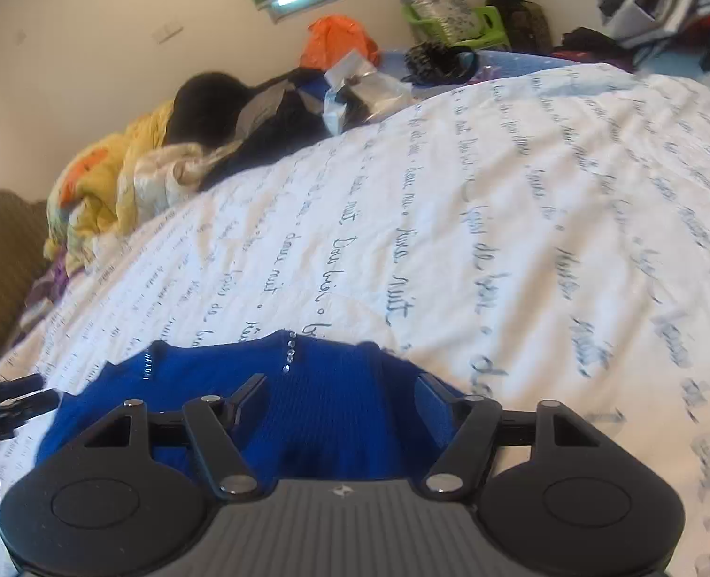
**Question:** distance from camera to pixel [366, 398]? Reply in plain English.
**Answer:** That's 19.5 cm.

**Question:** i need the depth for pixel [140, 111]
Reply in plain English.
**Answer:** Pixel [140, 111] sits about 162.4 cm away.

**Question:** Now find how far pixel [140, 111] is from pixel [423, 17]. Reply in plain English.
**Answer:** Around 180.4 cm.

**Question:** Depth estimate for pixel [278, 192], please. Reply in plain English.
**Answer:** Depth: 49.8 cm.

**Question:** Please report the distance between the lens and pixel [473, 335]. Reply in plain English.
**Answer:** It's about 20.9 cm away.

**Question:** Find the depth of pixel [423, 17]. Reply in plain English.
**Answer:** It's 165.9 cm away.

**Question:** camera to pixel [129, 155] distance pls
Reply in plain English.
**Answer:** Pixel [129, 155] sits about 75.9 cm away.

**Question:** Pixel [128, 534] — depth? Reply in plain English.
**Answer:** Estimated at 3.5 cm.

